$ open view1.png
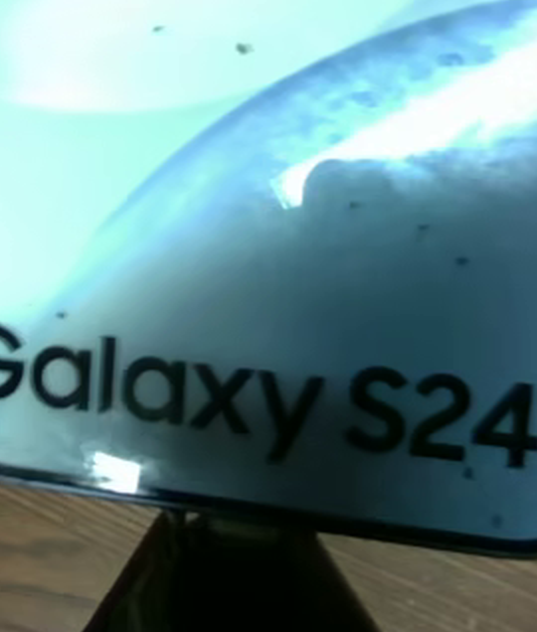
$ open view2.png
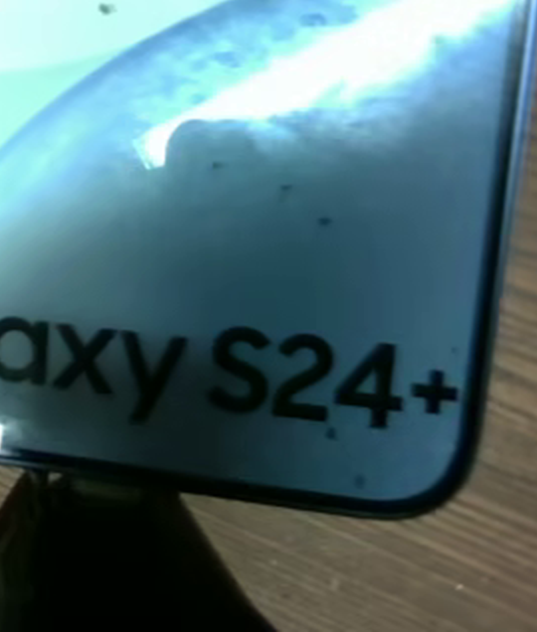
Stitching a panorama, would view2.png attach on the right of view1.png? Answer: yes
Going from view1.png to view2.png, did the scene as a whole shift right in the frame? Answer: no
